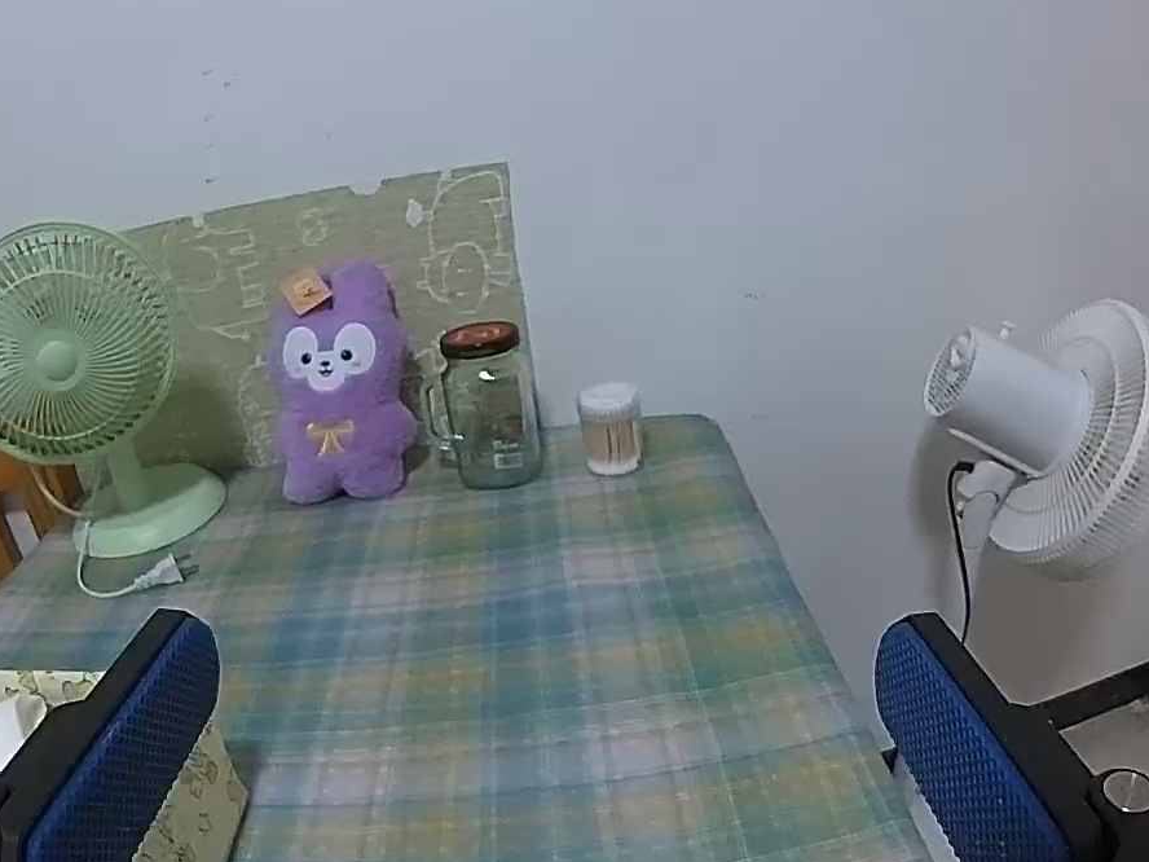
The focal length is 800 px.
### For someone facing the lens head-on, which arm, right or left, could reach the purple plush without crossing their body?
right

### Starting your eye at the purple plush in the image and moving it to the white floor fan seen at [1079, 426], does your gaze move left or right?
right

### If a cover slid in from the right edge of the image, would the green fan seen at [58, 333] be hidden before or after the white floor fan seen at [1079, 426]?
after

